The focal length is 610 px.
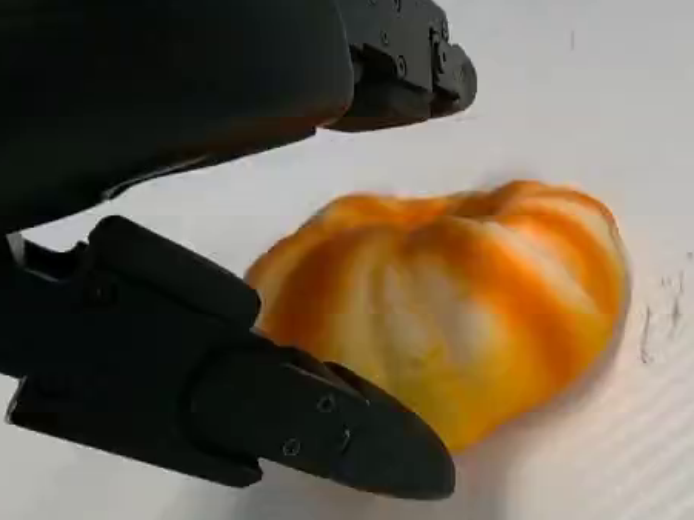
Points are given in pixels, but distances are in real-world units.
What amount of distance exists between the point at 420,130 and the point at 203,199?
0.398ft

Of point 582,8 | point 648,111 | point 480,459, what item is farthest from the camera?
point 582,8

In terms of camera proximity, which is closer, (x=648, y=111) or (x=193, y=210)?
(x=648, y=111)

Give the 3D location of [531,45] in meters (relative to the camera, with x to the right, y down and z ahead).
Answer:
(0.089, -0.104, 0.291)

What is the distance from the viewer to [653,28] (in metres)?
0.254

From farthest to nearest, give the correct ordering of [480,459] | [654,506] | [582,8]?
[582,8] → [480,459] → [654,506]

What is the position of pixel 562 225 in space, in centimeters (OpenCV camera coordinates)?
(5.4, -0.9, 15.0)

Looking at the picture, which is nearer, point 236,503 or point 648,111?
point 236,503

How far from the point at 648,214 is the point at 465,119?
0.107m

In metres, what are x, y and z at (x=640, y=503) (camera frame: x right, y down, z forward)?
(0.061, 0.051, 0.123)

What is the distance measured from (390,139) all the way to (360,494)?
17.4 cm

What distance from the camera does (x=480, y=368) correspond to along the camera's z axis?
0.131 meters

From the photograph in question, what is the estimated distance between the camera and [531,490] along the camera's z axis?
135 mm

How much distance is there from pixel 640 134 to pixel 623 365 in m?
0.099

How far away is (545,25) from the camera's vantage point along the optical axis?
0.986ft

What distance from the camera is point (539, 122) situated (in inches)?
9.45

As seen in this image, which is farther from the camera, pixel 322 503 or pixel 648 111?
pixel 648 111

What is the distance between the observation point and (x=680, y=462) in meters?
0.125

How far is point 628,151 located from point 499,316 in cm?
10.7

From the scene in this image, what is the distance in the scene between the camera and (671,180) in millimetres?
186

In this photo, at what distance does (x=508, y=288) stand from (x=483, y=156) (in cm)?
11.6

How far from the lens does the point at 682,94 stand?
0.214 metres

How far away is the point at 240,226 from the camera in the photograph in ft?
0.933
